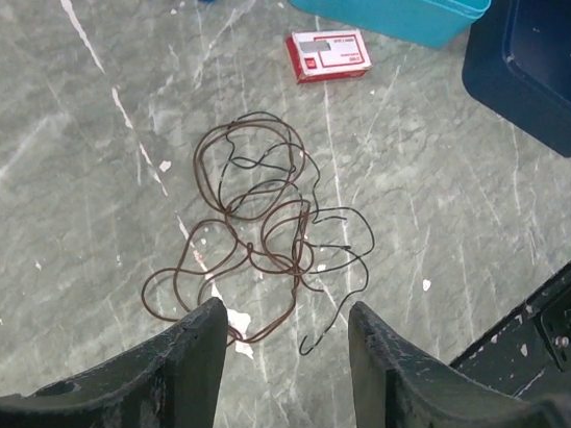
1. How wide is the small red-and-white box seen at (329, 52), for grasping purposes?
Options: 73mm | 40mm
40mm
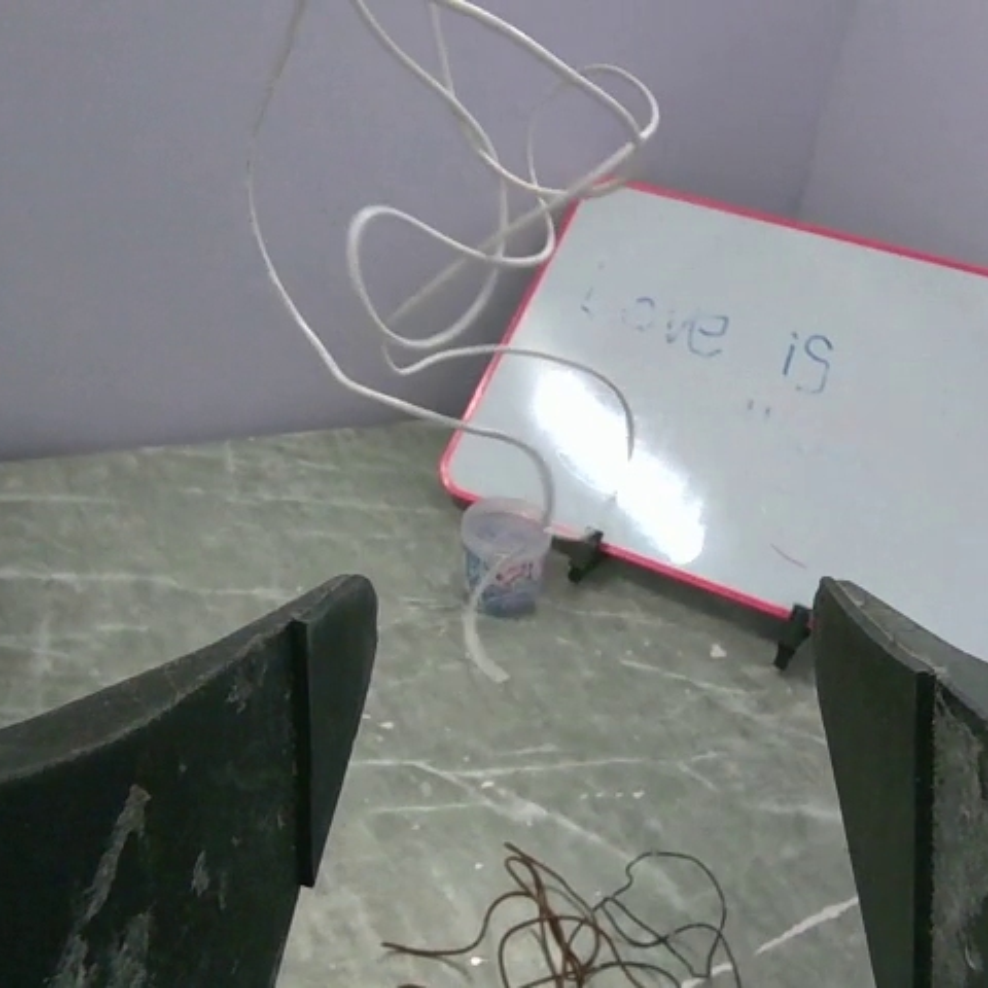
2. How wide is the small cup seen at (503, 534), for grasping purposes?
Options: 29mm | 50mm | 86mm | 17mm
50mm
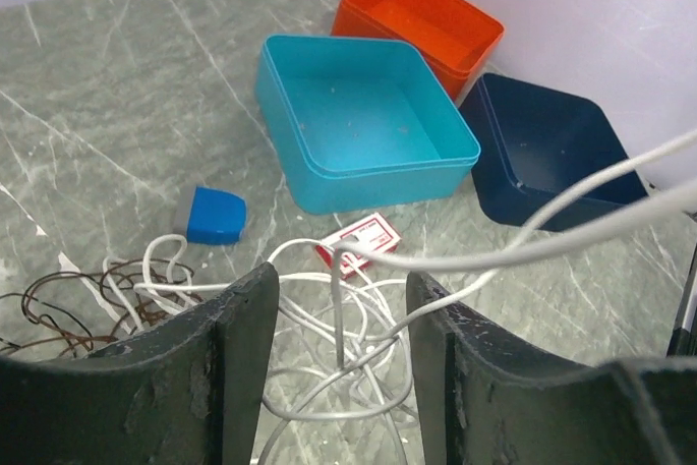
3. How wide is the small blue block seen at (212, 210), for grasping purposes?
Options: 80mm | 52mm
52mm
